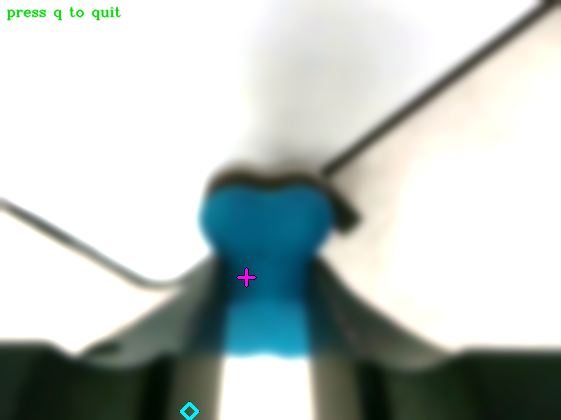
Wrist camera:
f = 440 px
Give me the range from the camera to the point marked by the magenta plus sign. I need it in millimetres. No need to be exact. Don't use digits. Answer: one hundred forty-five millimetres
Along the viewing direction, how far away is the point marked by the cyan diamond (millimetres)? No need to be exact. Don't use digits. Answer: sixty-eight millimetres
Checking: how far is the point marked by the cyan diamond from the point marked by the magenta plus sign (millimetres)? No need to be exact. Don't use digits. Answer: seventy-eight millimetres
